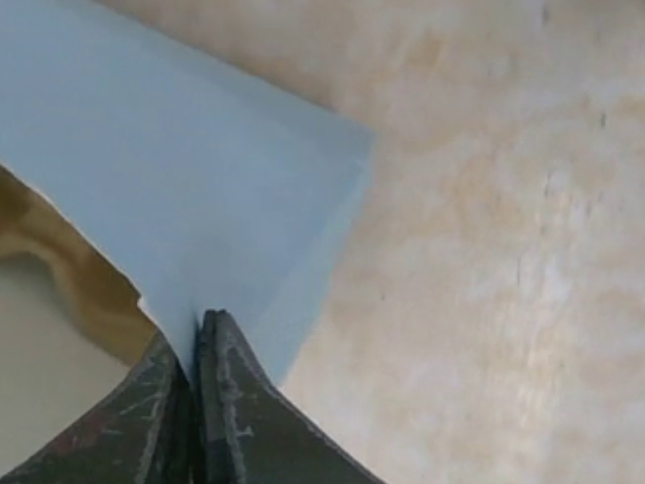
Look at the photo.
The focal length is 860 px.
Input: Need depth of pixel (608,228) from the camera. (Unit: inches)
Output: 16.8 inches
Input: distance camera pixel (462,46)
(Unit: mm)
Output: 418 millimetres
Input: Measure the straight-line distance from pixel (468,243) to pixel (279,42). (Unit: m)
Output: 0.134 metres
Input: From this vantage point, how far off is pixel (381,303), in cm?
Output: 43.3 centimetres
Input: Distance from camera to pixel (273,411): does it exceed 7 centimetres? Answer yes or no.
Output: yes
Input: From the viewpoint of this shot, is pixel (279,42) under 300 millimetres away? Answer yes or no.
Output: no
